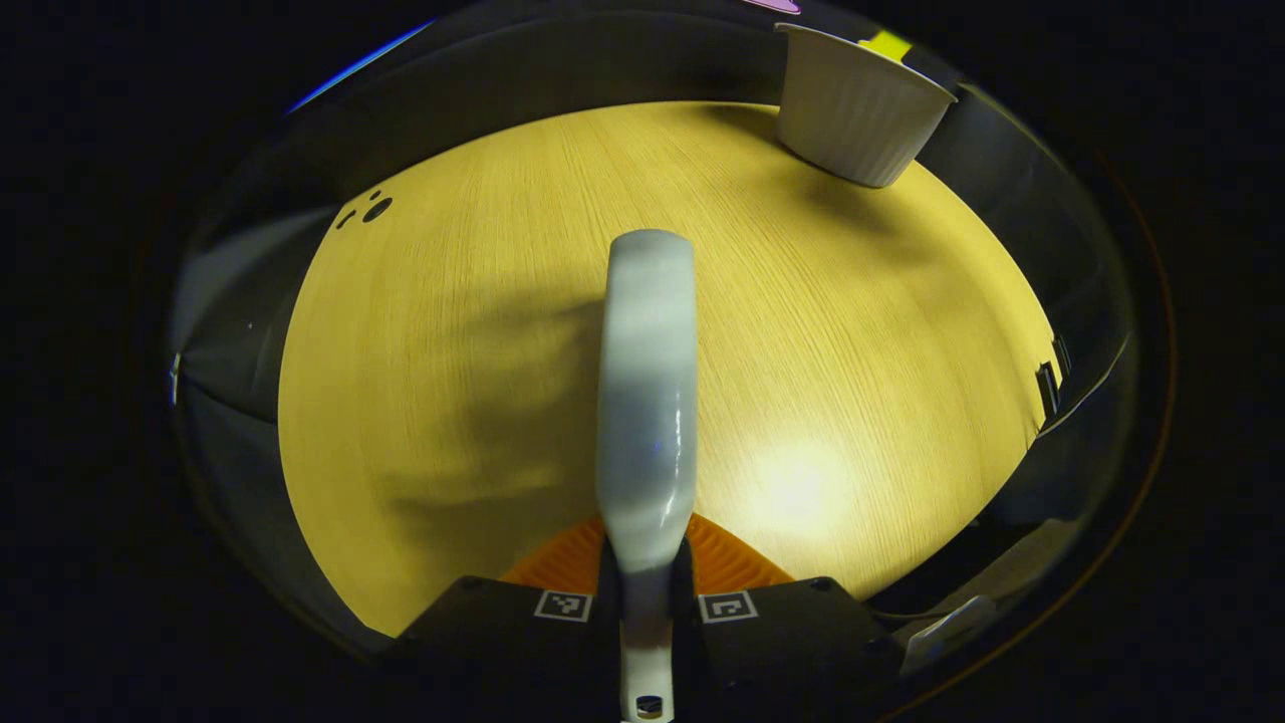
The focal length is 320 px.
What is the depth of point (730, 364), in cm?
18.9
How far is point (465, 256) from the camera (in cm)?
21.8
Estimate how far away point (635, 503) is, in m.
0.100
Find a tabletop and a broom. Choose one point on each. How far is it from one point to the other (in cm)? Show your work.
Tabletop: pixel (452, 402), depth ≈ 18.6 cm
Broom: pixel (648, 392), depth ≈ 10.9 cm
Difference in the image plane ≈ 12.9 cm
Depth difference = 18.6 - 10.9 = 7.7 cm
Distance = sqrt(difference in the image plane^2 + depth difference^2) = sqrt(12.9^2 + 7.7^2) = 15.0 cm
